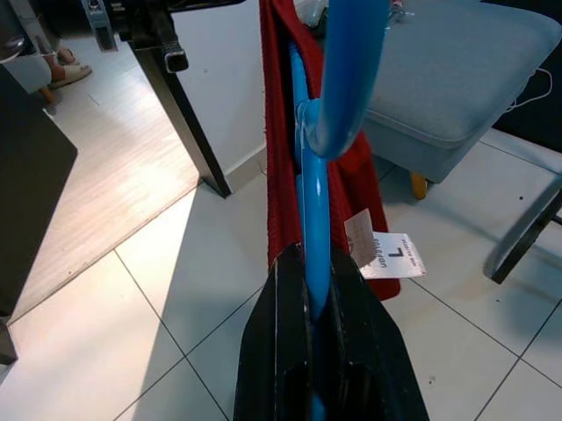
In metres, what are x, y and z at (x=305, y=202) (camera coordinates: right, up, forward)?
(0.006, 0.000, 0.082)

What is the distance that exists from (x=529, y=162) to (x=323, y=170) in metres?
1.237

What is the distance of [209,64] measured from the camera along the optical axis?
0.926m

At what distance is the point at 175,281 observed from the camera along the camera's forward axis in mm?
1059

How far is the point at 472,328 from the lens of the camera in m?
0.821

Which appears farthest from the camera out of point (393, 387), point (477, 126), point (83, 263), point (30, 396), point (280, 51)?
point (83, 263)

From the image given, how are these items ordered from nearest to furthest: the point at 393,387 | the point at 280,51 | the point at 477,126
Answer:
the point at 393,387, the point at 280,51, the point at 477,126

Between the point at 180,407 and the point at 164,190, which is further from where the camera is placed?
the point at 164,190

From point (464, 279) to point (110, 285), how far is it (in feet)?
3.378

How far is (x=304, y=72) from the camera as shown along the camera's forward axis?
0.125 meters

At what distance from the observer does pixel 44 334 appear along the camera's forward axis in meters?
1.043

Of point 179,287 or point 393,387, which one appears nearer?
point 393,387

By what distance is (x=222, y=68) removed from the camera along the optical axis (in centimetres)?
95.8

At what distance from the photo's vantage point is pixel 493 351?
0.787 meters

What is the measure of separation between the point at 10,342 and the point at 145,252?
0.462m

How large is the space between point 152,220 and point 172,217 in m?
0.076

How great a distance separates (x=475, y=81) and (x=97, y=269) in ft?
3.970

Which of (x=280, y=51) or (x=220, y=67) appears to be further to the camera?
(x=220, y=67)

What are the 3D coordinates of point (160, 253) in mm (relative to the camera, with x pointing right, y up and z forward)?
(-389, -161, 1132)

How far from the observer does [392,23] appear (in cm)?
99.1

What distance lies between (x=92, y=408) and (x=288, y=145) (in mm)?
1050

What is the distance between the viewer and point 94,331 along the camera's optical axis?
3.347ft

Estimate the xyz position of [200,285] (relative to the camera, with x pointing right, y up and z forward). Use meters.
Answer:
(-0.236, -0.242, 1.032)
